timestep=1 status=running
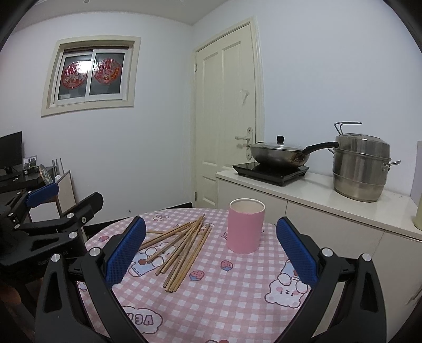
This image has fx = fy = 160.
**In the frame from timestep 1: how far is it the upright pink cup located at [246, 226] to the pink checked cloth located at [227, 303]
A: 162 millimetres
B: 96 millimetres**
A

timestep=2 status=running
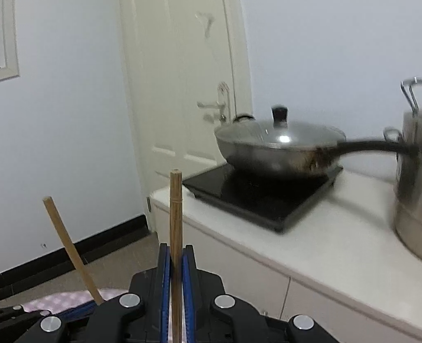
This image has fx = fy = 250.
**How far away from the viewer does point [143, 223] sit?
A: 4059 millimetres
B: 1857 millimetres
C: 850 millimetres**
B

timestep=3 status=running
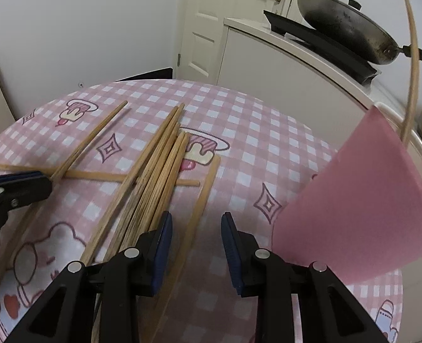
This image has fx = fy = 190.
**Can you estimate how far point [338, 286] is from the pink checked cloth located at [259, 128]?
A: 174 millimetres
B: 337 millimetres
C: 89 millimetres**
A

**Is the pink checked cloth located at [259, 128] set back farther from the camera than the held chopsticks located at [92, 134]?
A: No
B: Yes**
B

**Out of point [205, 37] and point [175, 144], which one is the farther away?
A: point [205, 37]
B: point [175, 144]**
A

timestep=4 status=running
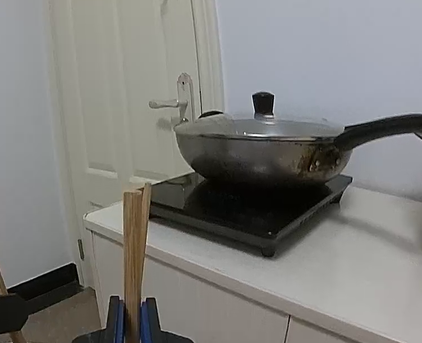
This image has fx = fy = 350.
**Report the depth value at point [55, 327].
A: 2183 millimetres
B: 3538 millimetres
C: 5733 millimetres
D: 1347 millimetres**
D

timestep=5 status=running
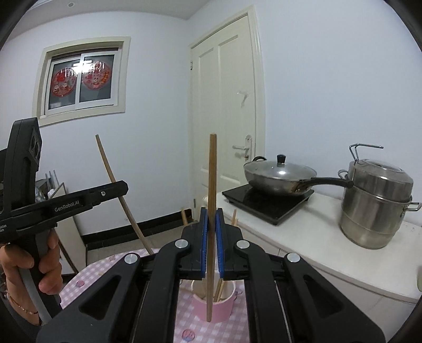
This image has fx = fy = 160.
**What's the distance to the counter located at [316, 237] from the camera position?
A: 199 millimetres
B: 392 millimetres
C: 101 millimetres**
B

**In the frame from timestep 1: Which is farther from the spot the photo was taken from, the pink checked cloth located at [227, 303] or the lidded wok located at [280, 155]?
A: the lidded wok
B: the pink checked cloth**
A

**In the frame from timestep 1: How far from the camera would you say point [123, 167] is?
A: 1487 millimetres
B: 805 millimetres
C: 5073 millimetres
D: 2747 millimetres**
A

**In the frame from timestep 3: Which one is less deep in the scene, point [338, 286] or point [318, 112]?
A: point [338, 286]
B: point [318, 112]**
A

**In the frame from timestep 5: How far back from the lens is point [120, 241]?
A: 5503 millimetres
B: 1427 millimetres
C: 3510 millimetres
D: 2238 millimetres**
B

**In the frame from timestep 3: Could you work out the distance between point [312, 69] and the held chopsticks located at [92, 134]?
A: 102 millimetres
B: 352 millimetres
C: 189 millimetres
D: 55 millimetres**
B

